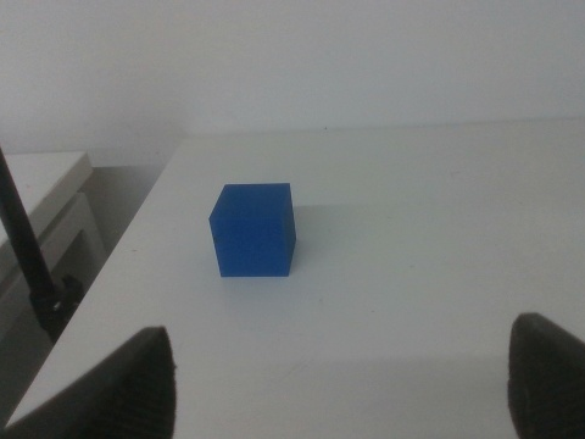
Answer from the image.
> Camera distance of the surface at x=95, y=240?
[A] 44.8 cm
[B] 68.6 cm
[B] 68.6 cm
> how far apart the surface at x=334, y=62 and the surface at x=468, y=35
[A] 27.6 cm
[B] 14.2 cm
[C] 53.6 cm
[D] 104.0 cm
[B] 14.2 cm
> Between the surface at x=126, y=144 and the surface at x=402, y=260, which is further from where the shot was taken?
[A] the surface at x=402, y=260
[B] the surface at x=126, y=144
[B] the surface at x=126, y=144
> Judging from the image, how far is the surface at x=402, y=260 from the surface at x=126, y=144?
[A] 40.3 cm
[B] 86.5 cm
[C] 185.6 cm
[A] 40.3 cm
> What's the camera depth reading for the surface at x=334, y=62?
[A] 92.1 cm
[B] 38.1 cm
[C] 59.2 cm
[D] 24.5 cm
[C] 59.2 cm
